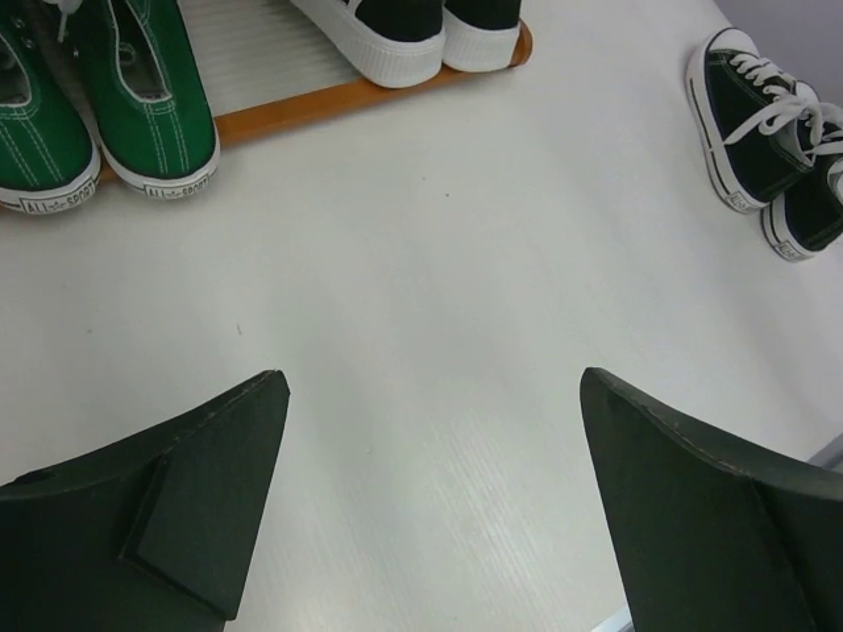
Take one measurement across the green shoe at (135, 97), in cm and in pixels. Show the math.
True size ≈ 6.6 cm
Opposite edges: (96, 111), (199, 76)
Apparent size = √((199 − 96)² + (111 − 76)²) = 109 px
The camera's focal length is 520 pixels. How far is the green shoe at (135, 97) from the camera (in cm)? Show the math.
Depth = focal length × true size ÷ apparent size = 520 × 6.6 ÷ 109 = 31.5 cm
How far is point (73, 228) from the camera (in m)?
0.329
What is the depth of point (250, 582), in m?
0.287
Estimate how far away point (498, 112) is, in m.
0.491
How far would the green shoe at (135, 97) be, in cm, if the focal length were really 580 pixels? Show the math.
Depth = focal length × true size ÷ apparent size = 580 × 6.6 ÷ 109 = 35.1 cm
